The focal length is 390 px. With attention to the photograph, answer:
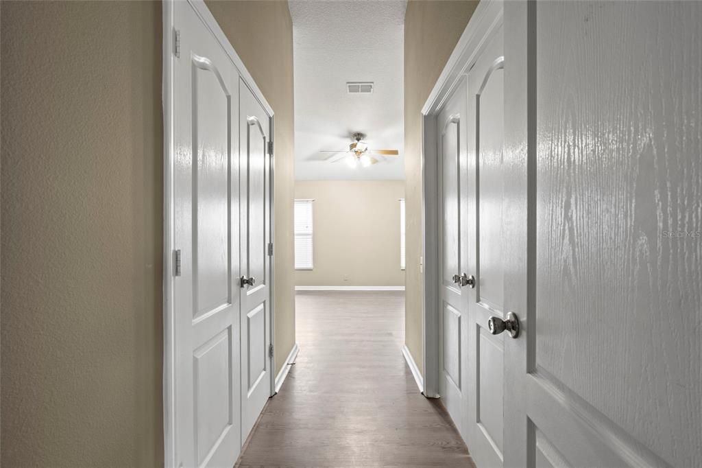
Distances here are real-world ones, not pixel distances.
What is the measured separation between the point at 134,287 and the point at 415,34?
9.55ft

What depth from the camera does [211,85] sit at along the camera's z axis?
1.64 meters

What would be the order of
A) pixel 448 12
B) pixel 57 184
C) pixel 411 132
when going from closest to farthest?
pixel 57 184
pixel 448 12
pixel 411 132

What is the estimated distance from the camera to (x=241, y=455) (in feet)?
6.69

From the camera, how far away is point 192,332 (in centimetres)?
146

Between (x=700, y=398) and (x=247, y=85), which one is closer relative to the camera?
(x=700, y=398)

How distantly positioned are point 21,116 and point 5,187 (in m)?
0.14

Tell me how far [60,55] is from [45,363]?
64 cm

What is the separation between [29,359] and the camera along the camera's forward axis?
738 mm

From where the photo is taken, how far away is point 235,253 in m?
2.00

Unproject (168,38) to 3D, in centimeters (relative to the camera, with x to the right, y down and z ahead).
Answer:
(-59, -63, 125)

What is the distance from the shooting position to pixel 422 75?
2881 mm

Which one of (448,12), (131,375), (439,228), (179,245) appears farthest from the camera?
(439,228)

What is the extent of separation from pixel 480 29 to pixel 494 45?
90mm

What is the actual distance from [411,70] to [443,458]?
2921mm

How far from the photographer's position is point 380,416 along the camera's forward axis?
251 centimetres

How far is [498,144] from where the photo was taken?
1.56 m

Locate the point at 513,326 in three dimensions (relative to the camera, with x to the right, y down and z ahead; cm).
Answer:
(39, 22, 93)

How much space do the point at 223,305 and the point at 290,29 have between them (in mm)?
2735

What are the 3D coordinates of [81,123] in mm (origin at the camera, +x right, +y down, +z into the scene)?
(-613, -251, 881)

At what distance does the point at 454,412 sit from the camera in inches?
92.0

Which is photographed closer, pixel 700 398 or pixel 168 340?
pixel 700 398

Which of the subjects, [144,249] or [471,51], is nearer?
[144,249]
